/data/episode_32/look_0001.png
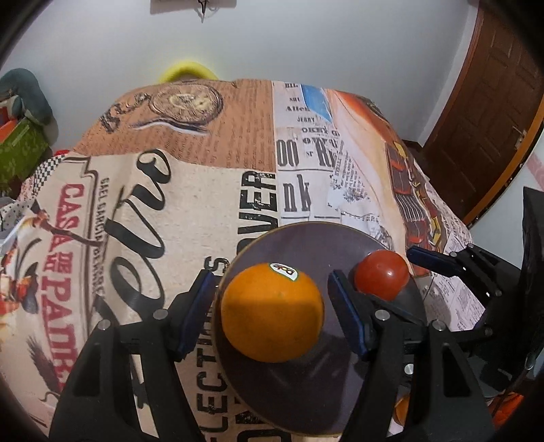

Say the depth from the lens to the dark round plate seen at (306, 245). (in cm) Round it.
19
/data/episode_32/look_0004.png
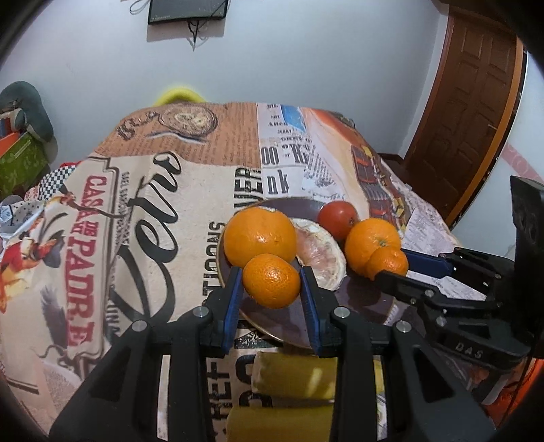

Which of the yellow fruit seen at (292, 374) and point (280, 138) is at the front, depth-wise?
yellow fruit seen at (292, 374)
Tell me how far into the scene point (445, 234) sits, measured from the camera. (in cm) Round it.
30
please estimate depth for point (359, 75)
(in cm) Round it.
115
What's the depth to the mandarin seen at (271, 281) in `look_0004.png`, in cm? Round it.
10
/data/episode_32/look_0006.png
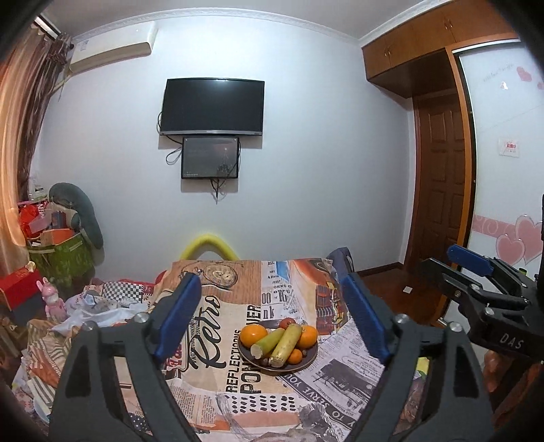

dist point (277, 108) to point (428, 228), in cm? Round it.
188
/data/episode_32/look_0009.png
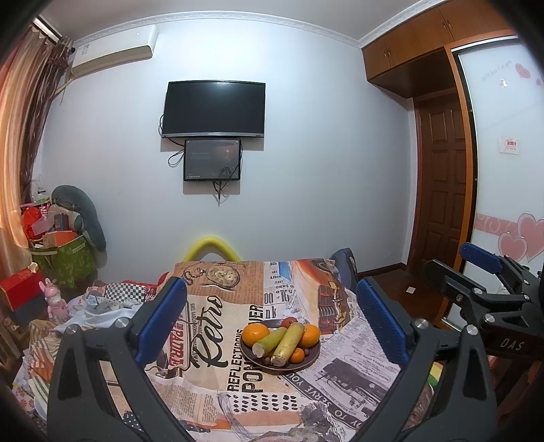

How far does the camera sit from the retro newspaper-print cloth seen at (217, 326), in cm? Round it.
50
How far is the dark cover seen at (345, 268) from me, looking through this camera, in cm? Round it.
158
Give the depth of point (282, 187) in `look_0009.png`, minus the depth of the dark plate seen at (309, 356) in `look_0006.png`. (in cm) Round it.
118
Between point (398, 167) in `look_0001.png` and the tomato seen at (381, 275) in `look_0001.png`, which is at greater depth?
point (398, 167) in `look_0001.png`
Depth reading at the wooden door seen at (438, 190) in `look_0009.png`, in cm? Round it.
160
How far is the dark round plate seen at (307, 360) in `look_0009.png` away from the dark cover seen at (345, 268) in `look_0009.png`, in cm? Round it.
131
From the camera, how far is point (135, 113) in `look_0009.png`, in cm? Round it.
117
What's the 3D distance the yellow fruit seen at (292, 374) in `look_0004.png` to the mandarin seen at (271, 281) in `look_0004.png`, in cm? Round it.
8
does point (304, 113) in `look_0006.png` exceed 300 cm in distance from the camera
No.
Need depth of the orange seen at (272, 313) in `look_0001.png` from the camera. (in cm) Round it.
10
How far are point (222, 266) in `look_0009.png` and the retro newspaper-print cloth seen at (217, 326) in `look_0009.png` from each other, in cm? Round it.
33
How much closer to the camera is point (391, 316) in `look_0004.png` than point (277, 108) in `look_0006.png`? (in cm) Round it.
126
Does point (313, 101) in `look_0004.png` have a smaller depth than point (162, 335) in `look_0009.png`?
No.
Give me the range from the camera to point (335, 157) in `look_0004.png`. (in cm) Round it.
37
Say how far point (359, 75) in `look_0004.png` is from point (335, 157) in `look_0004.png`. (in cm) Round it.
130
